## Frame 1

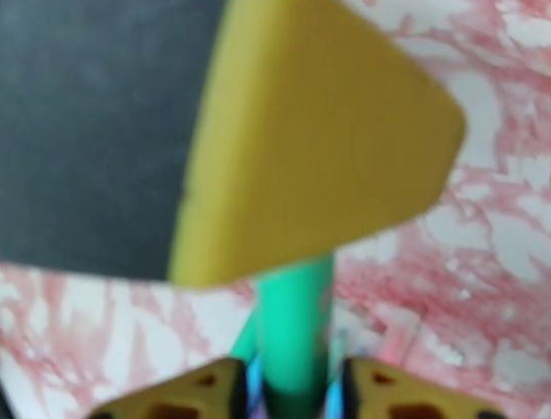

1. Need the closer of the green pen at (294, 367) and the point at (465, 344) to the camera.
green pen at (294, 367)
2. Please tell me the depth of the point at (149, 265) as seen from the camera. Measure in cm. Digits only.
4.1
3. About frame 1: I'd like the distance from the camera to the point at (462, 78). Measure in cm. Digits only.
27.3
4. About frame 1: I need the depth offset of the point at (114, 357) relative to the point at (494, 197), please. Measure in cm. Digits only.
4.7
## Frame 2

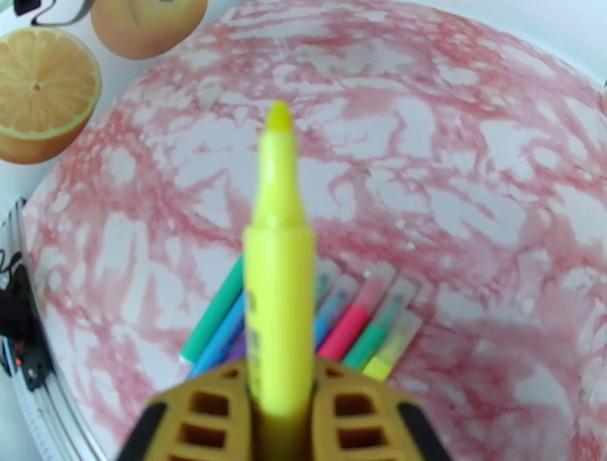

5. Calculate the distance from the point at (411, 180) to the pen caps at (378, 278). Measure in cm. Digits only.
8.9
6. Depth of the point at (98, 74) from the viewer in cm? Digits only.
49.3
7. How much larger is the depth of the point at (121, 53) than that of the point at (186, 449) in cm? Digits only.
45.7
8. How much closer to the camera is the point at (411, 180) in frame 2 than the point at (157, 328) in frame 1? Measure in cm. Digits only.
4.2
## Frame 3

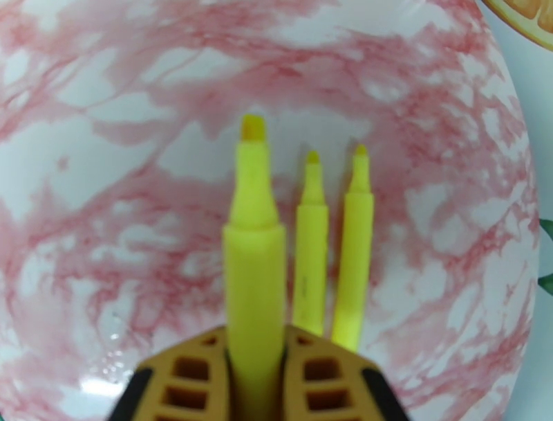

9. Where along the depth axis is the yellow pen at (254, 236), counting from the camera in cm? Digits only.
6.6
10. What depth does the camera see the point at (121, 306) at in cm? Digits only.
12.6
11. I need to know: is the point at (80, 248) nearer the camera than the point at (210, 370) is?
No.
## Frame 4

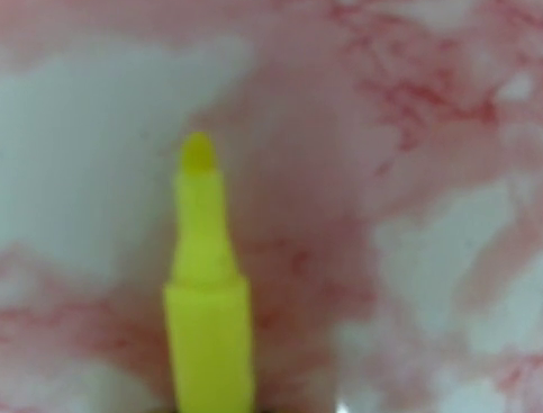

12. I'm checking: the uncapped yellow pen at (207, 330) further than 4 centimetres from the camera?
Yes.
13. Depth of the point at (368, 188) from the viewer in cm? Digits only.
9.1
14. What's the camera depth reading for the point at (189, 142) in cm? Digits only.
7.8
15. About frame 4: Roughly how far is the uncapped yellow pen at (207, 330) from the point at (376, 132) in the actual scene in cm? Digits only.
4.9
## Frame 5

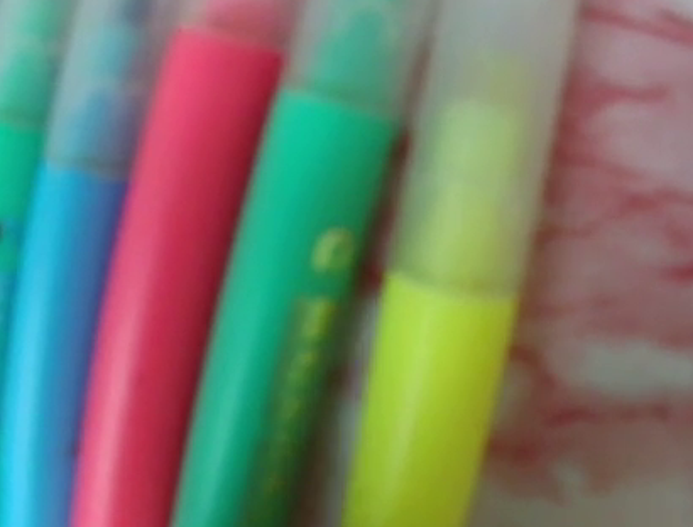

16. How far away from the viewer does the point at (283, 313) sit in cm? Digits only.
8.0
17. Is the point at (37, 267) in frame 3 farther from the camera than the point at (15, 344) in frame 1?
No.
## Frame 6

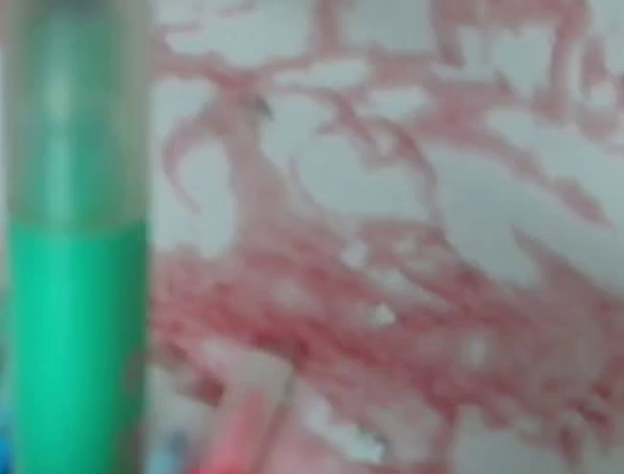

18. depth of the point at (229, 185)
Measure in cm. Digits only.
23.9
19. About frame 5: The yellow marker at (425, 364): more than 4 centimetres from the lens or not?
Yes.
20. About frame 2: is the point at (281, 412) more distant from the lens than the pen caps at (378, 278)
No.
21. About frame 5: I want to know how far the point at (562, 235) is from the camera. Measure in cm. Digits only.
8.1
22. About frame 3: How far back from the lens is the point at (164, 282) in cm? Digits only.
13.0
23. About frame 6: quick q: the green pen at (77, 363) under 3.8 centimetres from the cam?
No.
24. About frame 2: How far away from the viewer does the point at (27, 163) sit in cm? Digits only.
45.5
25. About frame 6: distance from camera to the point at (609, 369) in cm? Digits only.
22.0
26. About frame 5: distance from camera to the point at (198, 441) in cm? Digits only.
8.6
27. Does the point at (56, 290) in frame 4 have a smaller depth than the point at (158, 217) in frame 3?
Yes.
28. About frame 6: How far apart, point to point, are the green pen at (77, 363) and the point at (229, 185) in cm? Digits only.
16.6
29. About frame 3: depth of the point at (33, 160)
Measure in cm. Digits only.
12.4
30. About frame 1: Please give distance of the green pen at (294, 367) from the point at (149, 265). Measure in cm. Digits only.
5.0
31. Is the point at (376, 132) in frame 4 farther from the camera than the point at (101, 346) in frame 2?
No.
